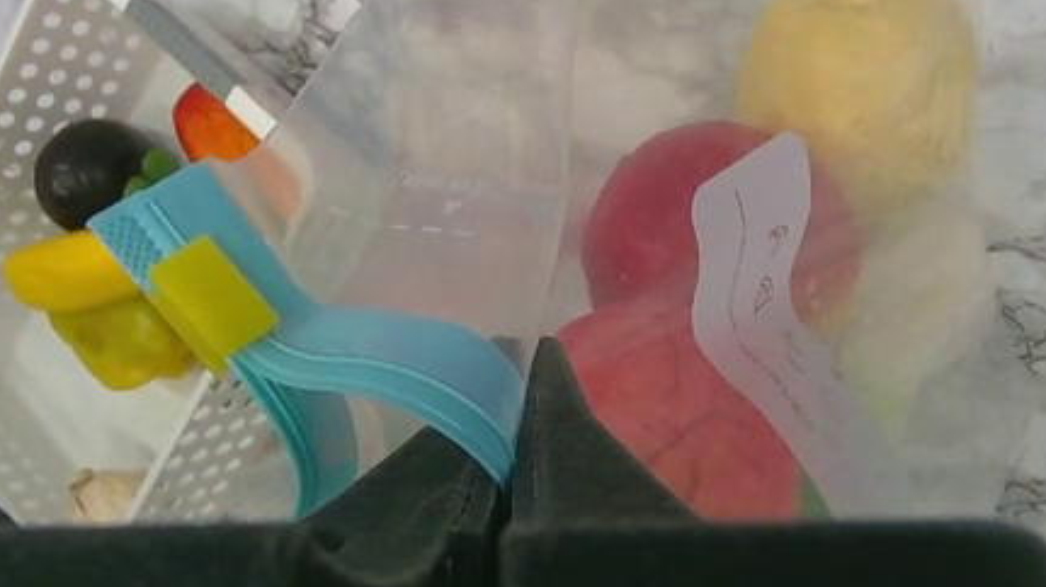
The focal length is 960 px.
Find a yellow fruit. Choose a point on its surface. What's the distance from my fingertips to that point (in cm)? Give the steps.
Where the fingertips would meet: pixel (525, 357), depth ≈ 14.9 cm
Yellow fruit: pixel (69, 272), depth ≈ 46.4 cm
Forward = object depth - fingertip depth = 46.4 - 14.9 = 31.5 cm
Right of the fingertips ≈ -23.6 cm
Down from the fingertips ≈ 0.1 cm
Straight-line distance = √(forward² + right² + down²) = √(31.5² + (-23.6)² + 0.1²) = 39.4 cm
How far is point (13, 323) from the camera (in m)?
0.573
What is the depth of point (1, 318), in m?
0.564
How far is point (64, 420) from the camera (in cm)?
56.4
